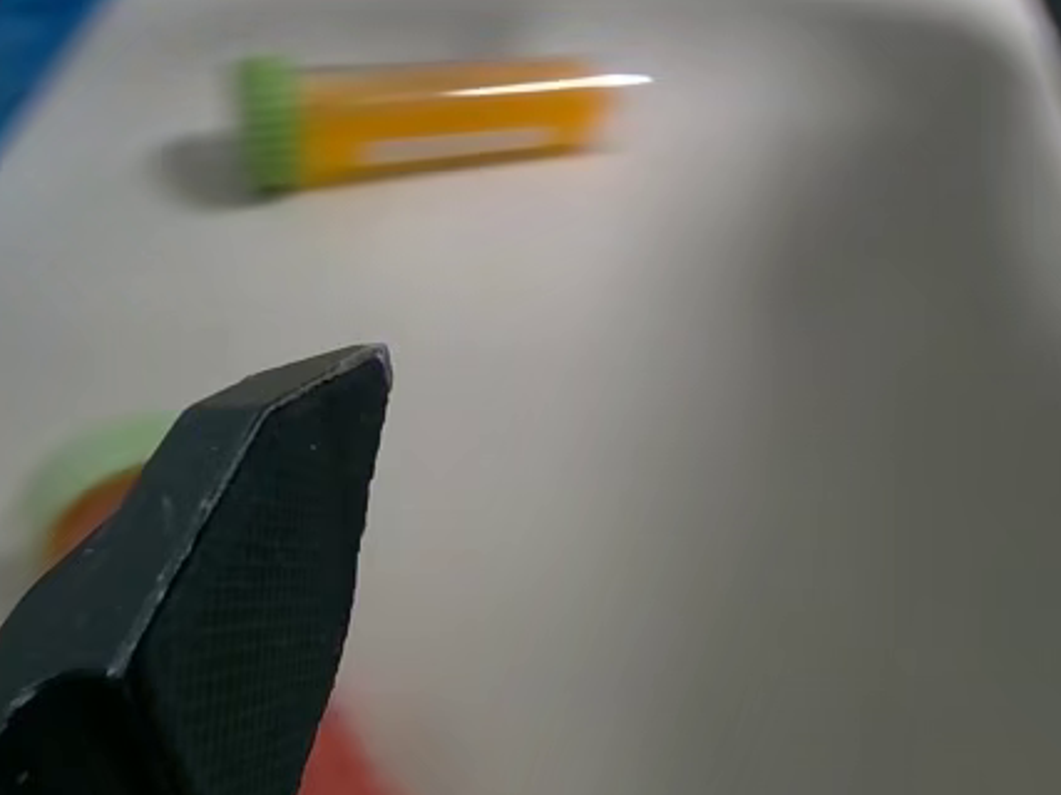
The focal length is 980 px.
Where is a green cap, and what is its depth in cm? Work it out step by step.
Location: (267, 80)
Opposite edges: (264, 59), (277, 190)
Apparent size = sqrt((277 - 264)**2 + (190 - 59)**2) = 132 px
Real size ~ 3.3 cm
Distance = focal length * real size / apparent size = 980 * 3.3 / 132 = 24.5 cm
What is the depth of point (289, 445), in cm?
7.6
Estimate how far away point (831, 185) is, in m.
0.310
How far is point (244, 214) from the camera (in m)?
0.248
